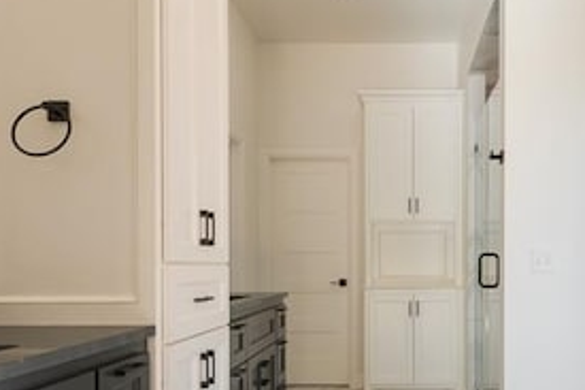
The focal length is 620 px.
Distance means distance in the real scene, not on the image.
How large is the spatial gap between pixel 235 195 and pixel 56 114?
291cm

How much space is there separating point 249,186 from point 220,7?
2.73m

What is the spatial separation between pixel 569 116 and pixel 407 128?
223 cm

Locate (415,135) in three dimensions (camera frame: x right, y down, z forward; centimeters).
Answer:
(99, -46, 484)

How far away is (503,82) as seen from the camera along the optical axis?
276 centimetres

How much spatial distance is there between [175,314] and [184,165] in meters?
0.45

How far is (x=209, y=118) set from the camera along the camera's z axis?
2234 millimetres

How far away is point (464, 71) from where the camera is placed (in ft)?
15.3

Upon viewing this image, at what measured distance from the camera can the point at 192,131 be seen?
6.71 feet

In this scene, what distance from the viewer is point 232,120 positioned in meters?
4.60

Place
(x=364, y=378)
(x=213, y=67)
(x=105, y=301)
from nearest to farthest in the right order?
(x=105, y=301)
(x=213, y=67)
(x=364, y=378)

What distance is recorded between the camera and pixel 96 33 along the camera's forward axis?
185 centimetres

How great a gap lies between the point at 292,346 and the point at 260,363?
2.13m

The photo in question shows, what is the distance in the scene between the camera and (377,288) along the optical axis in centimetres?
464

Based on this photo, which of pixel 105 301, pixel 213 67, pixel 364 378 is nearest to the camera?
pixel 105 301

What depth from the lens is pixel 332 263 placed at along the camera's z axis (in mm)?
5218

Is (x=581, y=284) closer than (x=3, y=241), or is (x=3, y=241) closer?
(x=3, y=241)

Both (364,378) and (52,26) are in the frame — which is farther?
(364,378)

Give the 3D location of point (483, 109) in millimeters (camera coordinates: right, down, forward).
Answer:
(1301, -569, 4099)

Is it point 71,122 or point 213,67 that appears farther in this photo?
point 213,67

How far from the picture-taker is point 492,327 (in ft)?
11.1

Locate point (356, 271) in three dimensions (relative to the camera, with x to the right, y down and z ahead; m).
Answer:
(0.56, 0.66, 5.18)

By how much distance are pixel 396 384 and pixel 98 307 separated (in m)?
3.27
